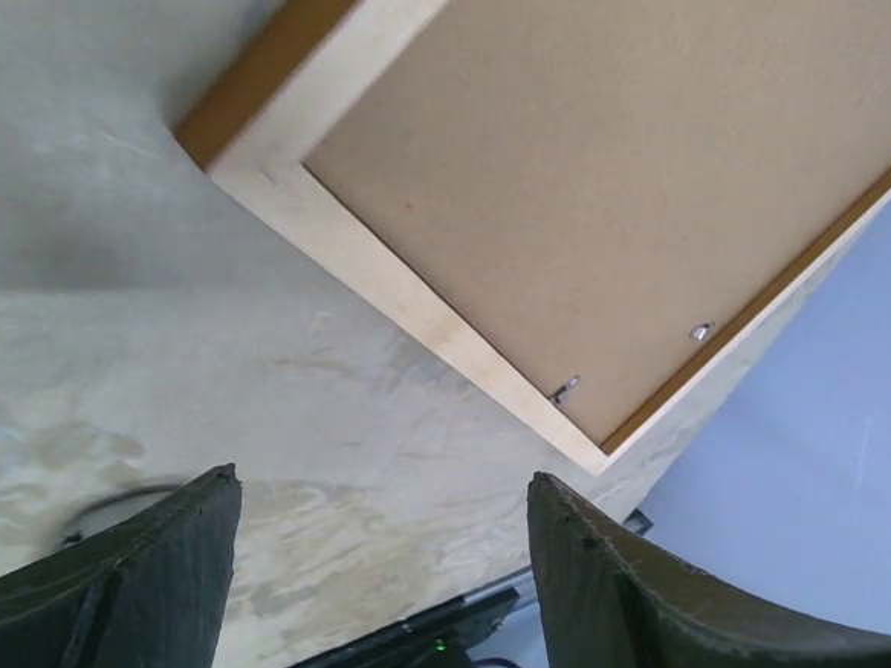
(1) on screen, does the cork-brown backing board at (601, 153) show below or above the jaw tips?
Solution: Above
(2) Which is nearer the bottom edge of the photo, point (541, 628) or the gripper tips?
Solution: Point (541, 628)
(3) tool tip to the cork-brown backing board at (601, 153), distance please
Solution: Approx. 13.6 cm
